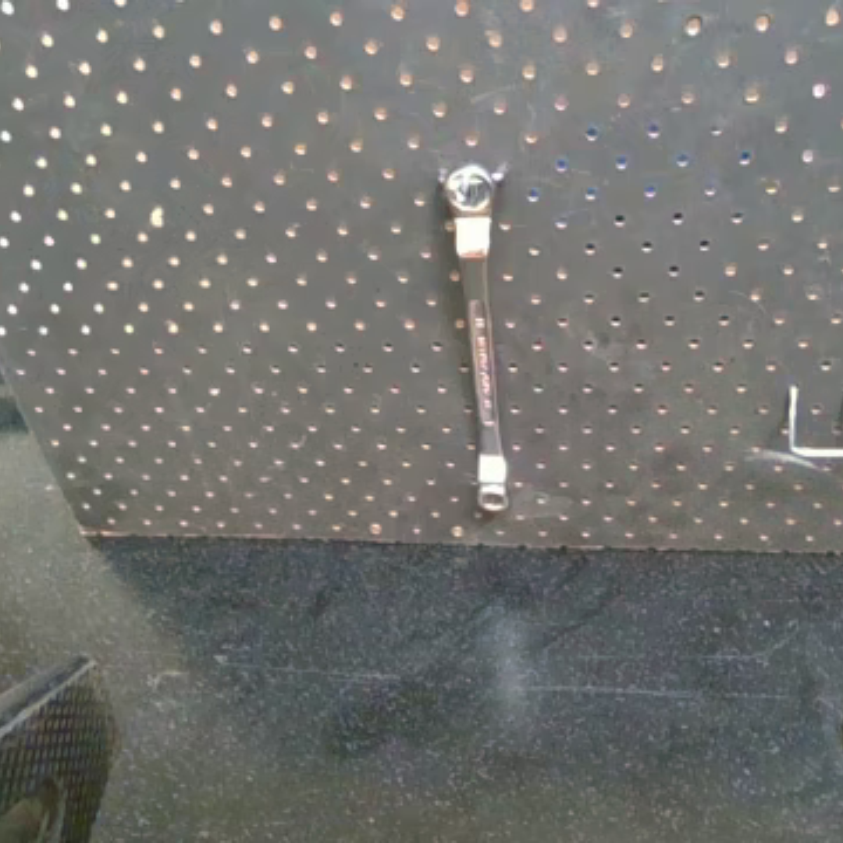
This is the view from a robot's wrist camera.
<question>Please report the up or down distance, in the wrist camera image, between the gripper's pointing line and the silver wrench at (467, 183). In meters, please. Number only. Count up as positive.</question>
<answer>0.020</answer>
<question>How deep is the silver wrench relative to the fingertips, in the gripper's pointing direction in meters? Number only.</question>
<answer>0.268</answer>
